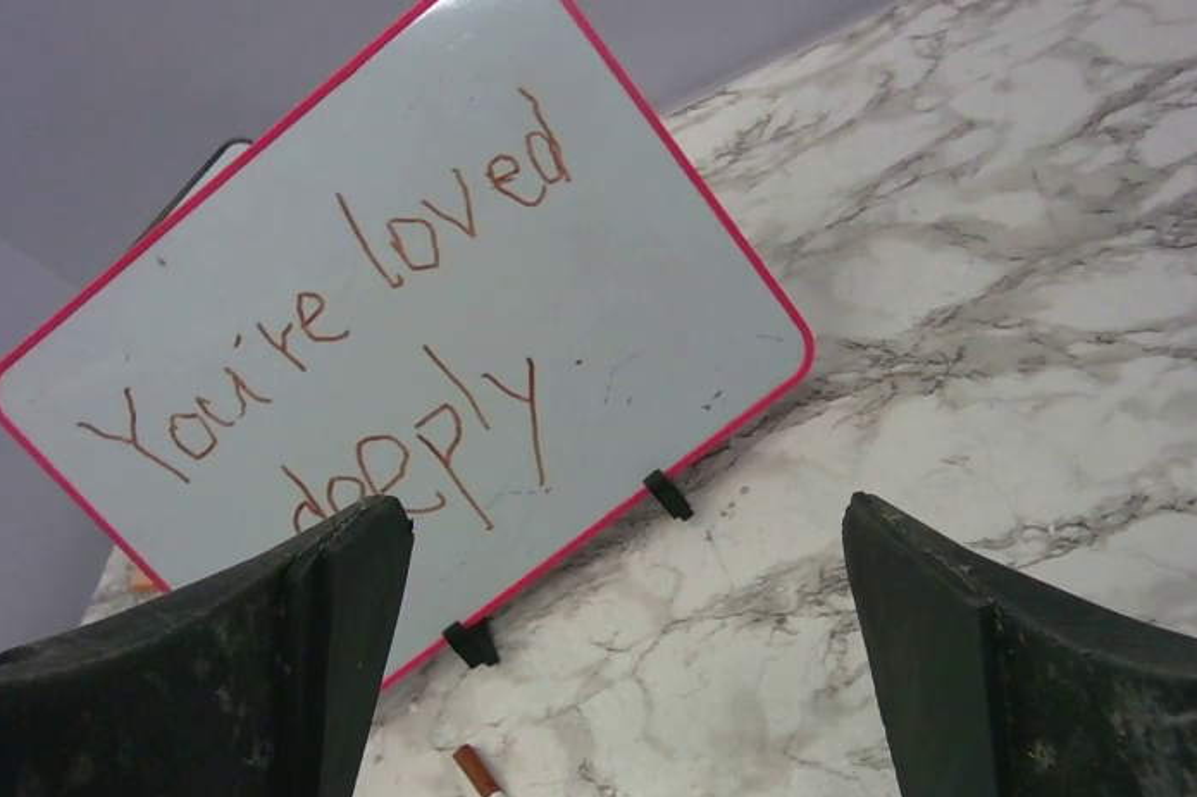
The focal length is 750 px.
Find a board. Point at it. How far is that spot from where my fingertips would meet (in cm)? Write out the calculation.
Where the fingertips would meet: at (624, 513), depth ≈ 14.9 cm
Board: at (641, 327), depth ≈ 44.3 cm
Forward = object depth - fingertip depth = 44.3 - 14.9 = 29.4 cm
Right of the fingertips ≈ 0.0 cm
Down from the fingertips ≈ -7.2 cm
Distance = sqrt(forward^2 + right^2 + down^2) = sqrt(29.4^2 + 0.0^2 + (-7.2)^2) = 30.3 cm
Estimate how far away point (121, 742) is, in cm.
6.5
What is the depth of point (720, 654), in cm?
41.3
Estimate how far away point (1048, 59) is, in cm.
52.7
